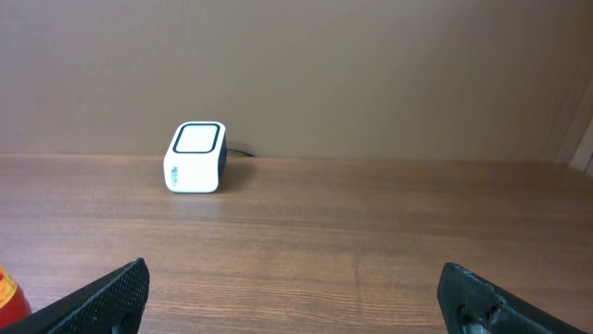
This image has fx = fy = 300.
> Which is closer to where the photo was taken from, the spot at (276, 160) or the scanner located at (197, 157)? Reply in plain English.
Out of the spot at (276, 160) and the scanner located at (197, 157), closest to the camera is the scanner located at (197, 157).
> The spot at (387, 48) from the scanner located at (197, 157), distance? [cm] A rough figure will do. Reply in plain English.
The spot at (387, 48) and the scanner located at (197, 157) are 38 centimetres apart.
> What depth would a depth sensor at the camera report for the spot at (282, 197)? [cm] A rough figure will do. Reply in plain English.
The distance from the camera to the spot at (282, 197) is 49 centimetres.
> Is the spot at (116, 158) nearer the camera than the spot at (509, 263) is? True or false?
False.
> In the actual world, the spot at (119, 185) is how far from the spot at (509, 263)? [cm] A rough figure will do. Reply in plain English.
A string stretched from the spot at (119, 185) to the spot at (509, 263) would measure 60 centimetres.
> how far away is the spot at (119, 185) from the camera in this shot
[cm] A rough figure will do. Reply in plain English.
From the look of it, the spot at (119, 185) is 53 centimetres from the camera.
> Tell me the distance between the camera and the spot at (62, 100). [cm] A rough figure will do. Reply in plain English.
The camera sees the spot at (62, 100) at a depth of 61 centimetres.
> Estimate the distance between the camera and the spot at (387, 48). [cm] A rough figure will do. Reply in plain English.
The range from the camera to the spot at (387, 48) is 54 centimetres.
